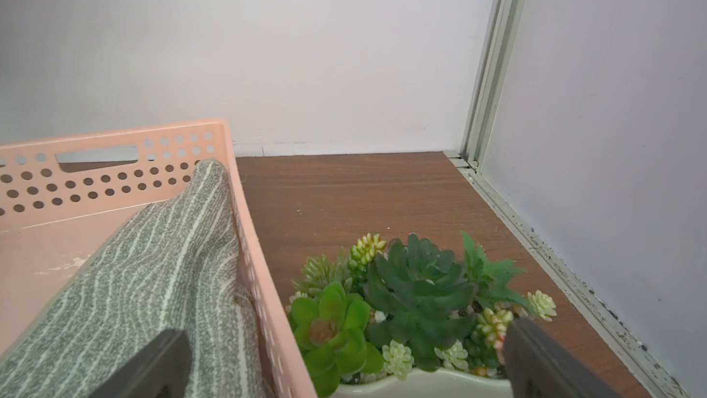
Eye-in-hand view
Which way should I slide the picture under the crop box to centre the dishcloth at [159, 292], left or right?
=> Right.
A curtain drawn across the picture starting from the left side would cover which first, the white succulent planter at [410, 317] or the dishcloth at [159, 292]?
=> The dishcloth.
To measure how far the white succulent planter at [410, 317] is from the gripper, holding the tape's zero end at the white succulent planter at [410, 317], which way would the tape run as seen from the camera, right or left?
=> Left.
